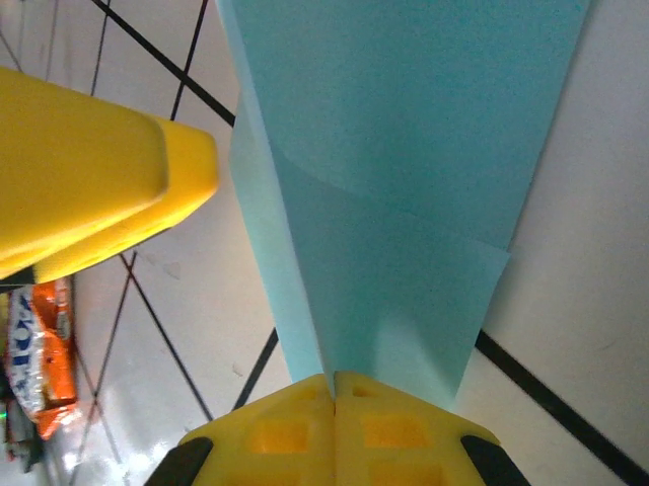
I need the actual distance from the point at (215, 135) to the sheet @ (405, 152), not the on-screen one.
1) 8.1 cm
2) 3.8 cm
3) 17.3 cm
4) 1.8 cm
1) 8.1 cm
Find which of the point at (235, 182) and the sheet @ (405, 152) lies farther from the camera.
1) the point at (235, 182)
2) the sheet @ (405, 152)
1) the point at (235, 182)
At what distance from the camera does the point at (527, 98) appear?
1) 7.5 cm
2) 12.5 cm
1) 7.5 cm
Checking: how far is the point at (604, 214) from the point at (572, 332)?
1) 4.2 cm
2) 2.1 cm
2) 2.1 cm
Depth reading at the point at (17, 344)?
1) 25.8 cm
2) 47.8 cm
1) 25.8 cm
